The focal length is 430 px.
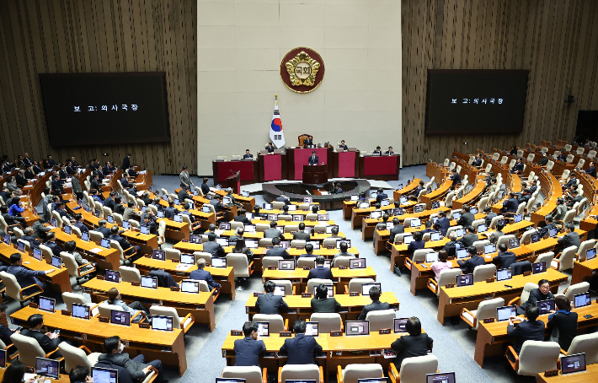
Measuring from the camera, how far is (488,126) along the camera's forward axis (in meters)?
22.5

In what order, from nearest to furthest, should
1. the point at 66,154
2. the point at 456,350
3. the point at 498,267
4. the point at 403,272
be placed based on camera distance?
the point at 456,350 < the point at 498,267 < the point at 403,272 < the point at 66,154

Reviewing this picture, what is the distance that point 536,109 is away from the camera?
23.0m

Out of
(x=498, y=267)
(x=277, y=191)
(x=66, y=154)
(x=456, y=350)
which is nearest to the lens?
(x=456, y=350)

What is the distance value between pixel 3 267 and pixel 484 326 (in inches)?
331

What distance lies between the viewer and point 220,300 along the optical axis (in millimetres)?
8664

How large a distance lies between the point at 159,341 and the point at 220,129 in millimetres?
15253

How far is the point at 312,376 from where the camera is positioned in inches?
197

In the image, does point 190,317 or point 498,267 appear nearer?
point 190,317

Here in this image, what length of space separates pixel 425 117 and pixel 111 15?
51.4 ft

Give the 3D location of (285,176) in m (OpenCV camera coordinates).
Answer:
(-0.63, -0.67, 19.30)

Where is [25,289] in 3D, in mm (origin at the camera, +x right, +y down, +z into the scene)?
(-5018, 1802, 7805)

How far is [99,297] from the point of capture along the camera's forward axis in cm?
770

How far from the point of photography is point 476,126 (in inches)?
878

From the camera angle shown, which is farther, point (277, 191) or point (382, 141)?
point (382, 141)

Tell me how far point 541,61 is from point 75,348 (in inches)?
974

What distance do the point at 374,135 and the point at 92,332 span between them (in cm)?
1737

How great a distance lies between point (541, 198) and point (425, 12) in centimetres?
1069

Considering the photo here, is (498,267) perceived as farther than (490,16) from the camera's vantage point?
No

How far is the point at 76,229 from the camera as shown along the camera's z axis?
10.1 meters

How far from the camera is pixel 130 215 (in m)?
11.9

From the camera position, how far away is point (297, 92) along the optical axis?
20375mm

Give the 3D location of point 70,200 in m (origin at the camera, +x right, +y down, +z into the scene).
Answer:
(-7.27, 0.28, 13.51)
